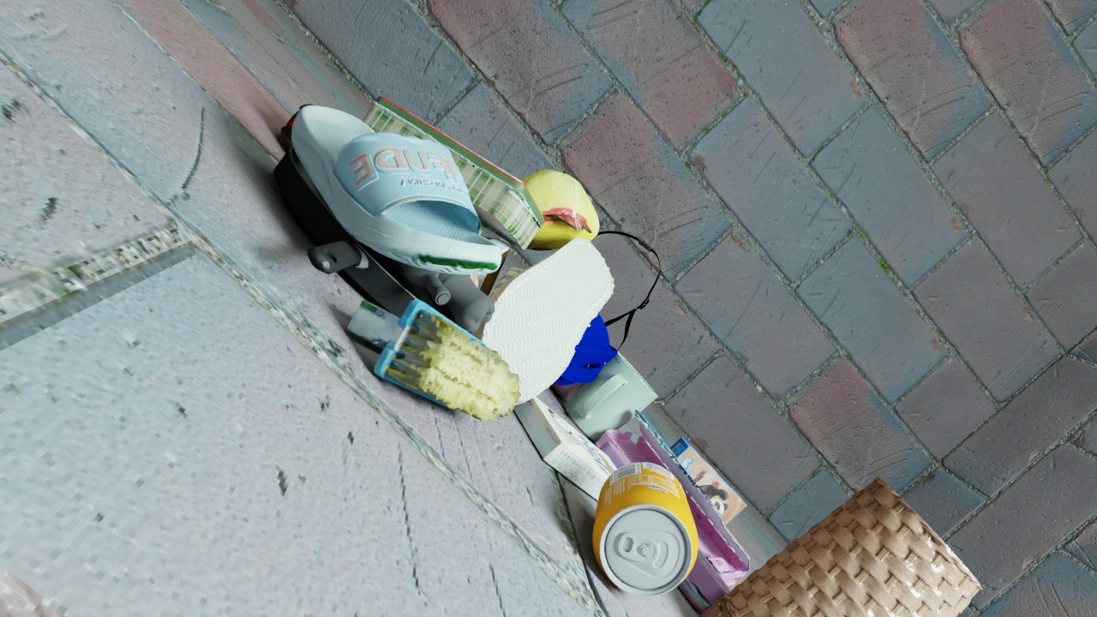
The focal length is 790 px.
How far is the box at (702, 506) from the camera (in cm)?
96.0
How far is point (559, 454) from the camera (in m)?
0.771
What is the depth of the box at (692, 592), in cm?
84.5
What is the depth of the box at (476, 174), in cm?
85.0
